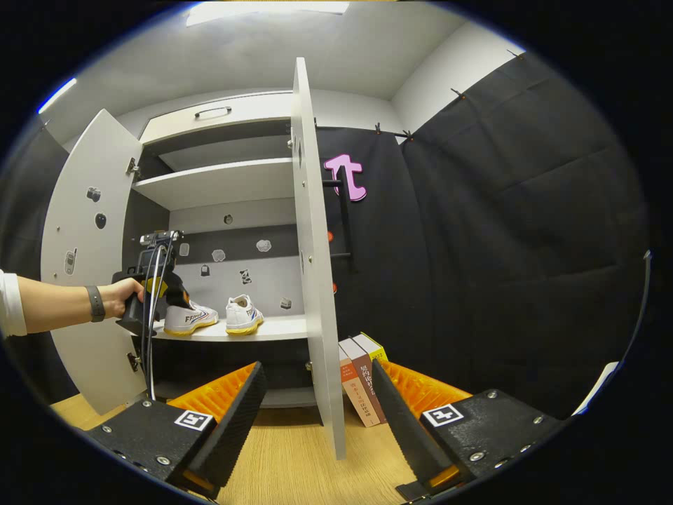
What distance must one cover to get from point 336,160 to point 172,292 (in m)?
0.949

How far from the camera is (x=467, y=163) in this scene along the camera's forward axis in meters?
0.779

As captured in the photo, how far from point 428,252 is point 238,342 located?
0.908 meters

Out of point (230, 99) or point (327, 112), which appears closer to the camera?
point (230, 99)

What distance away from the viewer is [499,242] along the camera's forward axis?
0.678m

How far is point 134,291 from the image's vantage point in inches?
10.49

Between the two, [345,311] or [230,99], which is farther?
[345,311]

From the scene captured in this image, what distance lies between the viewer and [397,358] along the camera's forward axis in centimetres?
87.5

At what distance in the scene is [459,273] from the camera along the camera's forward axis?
0.847 meters

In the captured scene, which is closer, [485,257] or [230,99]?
[230,99]

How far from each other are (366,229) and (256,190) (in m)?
0.511

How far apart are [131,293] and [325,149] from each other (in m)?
1.059

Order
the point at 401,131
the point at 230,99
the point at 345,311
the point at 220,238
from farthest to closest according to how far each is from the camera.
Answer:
the point at 401,131, the point at 345,311, the point at 220,238, the point at 230,99

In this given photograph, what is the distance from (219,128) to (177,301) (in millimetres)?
541

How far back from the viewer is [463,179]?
0.810 metres

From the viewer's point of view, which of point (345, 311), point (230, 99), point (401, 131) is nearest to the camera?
point (230, 99)

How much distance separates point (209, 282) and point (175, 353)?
0.336 m

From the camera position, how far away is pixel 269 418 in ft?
1.439

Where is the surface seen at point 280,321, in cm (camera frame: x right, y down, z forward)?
(-15.3, 21.7, 57.9)

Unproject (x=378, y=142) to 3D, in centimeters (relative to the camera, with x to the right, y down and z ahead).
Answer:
(24.7, -69.4, 110.7)

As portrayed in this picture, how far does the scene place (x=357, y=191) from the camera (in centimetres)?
101.0

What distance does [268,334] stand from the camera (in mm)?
426

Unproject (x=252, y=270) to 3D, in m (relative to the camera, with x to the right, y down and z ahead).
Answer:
(-0.286, 0.069, 0.720)
